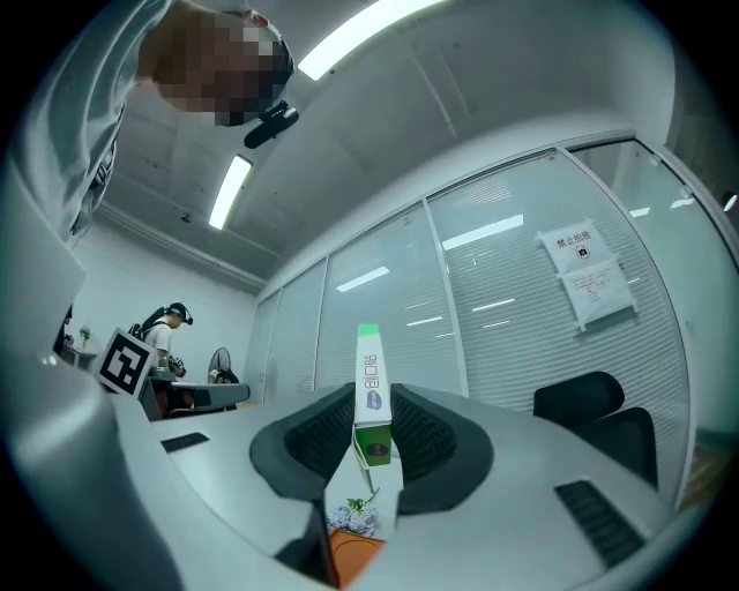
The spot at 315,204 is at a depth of 110.9 inches.
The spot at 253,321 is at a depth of 128.3 inches.
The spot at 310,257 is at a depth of 92.3 inches.
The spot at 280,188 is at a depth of 98.0 inches.
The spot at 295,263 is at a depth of 105.3 inches.
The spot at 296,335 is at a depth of 72.9 inches.
